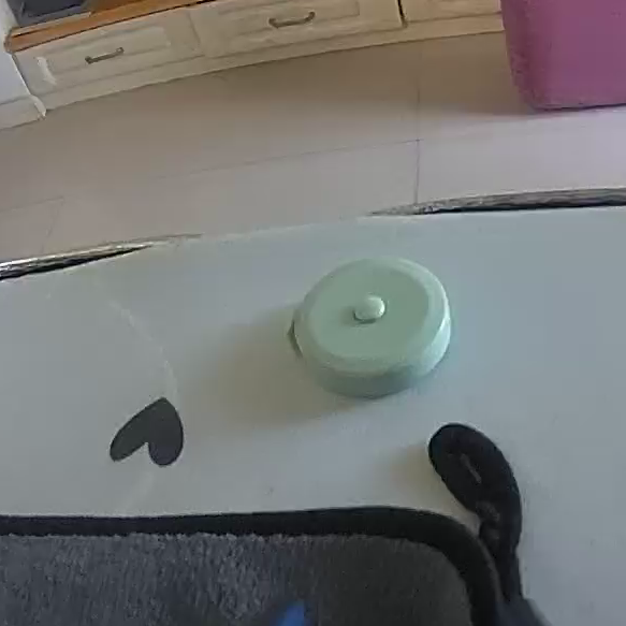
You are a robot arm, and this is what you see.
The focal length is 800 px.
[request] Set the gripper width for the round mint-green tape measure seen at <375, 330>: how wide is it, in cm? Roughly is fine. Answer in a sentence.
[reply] The physical width of the round mint-green tape measure seen at <375, 330> comes out to 5 cm.
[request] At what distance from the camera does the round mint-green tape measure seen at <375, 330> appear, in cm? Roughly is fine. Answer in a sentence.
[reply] The distance from the camera to the round mint-green tape measure seen at <375, 330> is 25 cm.
